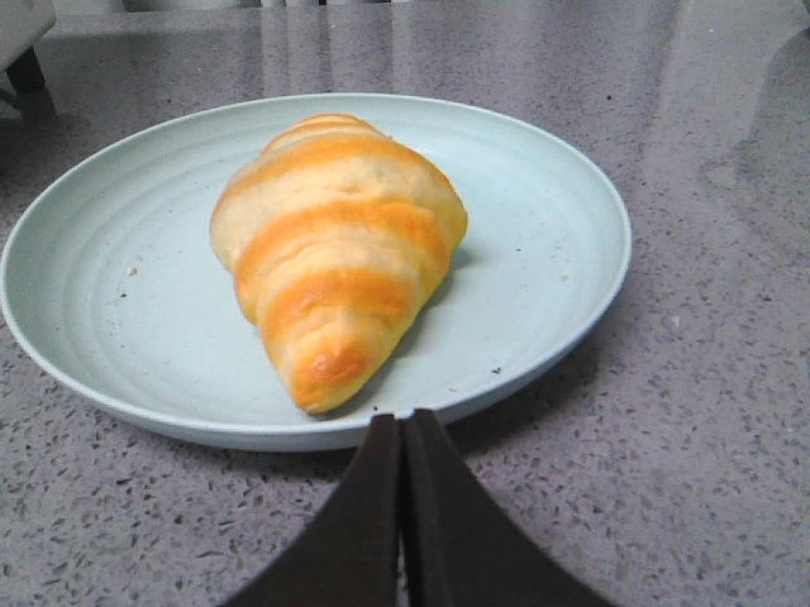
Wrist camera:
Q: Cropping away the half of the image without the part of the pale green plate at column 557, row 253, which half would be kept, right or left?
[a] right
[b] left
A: a
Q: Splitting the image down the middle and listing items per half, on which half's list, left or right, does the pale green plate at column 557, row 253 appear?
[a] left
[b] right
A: b
